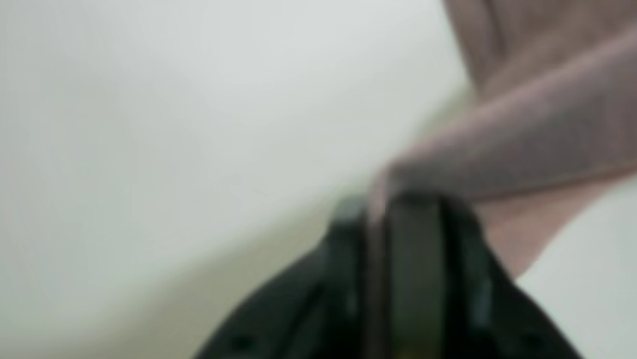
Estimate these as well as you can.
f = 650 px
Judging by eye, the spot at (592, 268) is 18.4 cm from the camera.
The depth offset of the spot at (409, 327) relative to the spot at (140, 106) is -15.7 cm.
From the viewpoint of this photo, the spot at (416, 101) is 19.9 cm away.
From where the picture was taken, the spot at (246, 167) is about 22.8 cm away.
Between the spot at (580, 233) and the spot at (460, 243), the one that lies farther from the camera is the spot at (580, 233).
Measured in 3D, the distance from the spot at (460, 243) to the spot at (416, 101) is 10.5 cm.
